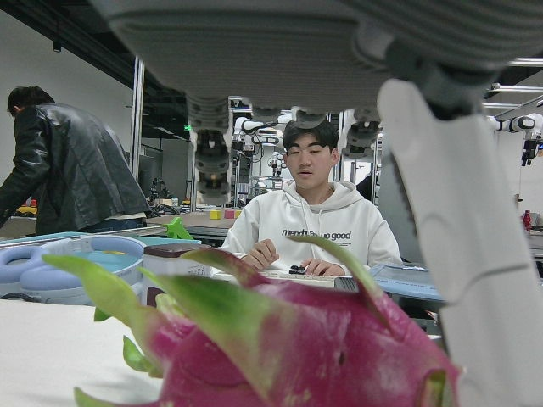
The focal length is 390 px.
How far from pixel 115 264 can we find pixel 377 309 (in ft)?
1.900

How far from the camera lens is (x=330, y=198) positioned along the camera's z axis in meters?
1.293

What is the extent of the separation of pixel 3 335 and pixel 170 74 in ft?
1.178

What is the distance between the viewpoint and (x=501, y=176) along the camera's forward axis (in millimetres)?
68

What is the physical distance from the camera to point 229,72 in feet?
0.293

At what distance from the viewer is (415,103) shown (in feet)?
0.238

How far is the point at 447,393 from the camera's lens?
0.122m

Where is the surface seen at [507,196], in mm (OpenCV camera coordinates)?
(40, -1, 67)

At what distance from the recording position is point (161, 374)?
7.36 inches

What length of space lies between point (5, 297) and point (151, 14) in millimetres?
492

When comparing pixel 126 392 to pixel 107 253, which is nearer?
pixel 126 392

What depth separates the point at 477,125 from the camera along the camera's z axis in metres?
0.068

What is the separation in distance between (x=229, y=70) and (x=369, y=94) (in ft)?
0.113

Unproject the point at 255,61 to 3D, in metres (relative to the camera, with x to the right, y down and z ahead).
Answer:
(-0.004, -0.031, 0.086)

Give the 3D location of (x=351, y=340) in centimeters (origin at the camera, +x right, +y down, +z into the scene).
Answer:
(2.6, 4.6, 13.1)

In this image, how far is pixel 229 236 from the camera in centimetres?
134.6

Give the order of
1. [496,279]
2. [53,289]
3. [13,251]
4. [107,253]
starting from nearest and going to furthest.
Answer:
[496,279]
[53,289]
[13,251]
[107,253]

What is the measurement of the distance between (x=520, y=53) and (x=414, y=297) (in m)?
0.492

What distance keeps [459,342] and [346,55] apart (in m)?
0.060

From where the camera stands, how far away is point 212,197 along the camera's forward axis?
160 mm

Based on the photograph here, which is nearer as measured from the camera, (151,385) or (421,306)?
(151,385)

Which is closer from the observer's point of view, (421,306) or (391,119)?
(391,119)

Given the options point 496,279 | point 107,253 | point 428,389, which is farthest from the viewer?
point 107,253
